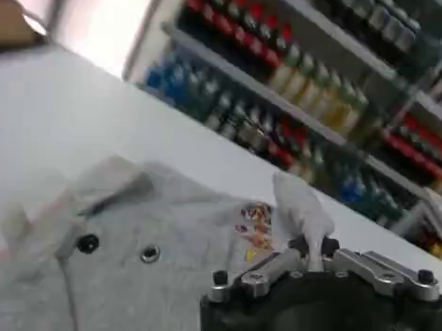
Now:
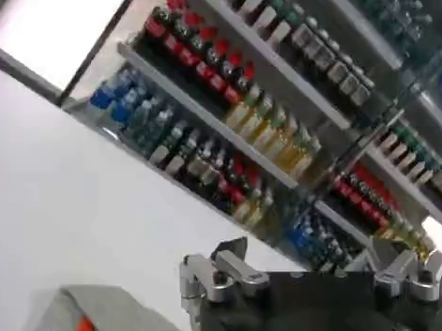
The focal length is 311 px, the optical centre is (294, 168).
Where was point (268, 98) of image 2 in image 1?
[309, 57]
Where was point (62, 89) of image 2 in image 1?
[119, 76]
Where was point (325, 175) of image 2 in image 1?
[373, 130]
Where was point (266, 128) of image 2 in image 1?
[309, 88]
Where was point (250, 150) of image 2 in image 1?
[296, 112]
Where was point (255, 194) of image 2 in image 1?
[305, 155]
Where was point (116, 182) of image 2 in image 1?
[180, 142]
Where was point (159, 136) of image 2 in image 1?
[208, 108]
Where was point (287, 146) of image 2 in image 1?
[332, 103]
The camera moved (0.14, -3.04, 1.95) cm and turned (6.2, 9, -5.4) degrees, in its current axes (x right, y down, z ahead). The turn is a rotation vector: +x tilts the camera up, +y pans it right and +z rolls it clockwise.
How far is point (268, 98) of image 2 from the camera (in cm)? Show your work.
Same point in image 1: (309, 57)
Lens distortion: small
With the camera's turn undone = (309, 57) rotated by (-6.2, -9, 5.4) degrees = (269, 93)
Disparity in y = 93 - 98 = -5 px, too small to triangulate
Depth by eye ≈ 137.3 cm
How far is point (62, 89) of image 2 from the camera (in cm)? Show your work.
Same point in image 1: (119, 76)
Lens distortion: small
With the camera's turn undone = (119, 76) rotated by (-6.2, -9, 5.4) degrees = (64, 84)
Disparity in y = 84 - 89 = -5 px, too small to triangulate
Depth by eye ≈ 170.7 cm
